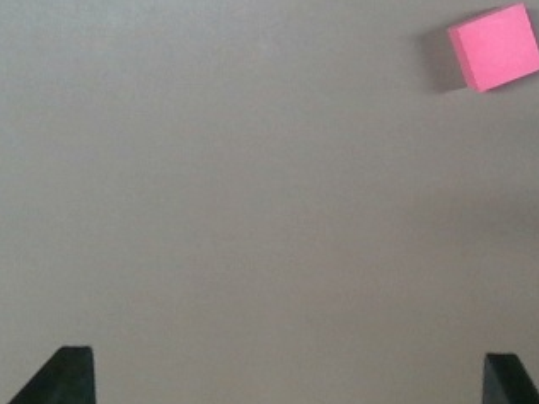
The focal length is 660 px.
the pink cube width (real): 2.6 inches.
the pink cube distance from viewpoint: 22.4 inches.
